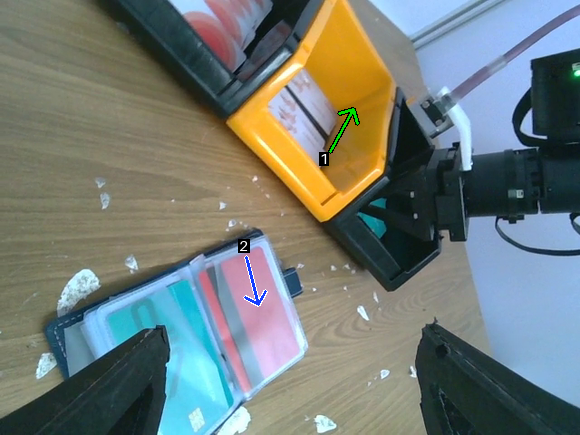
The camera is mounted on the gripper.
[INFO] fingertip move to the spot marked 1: 0.070 m right, 0.016 m up and 0.331 m forward.
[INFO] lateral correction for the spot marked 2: Left.
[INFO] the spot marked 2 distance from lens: 0.249 m.
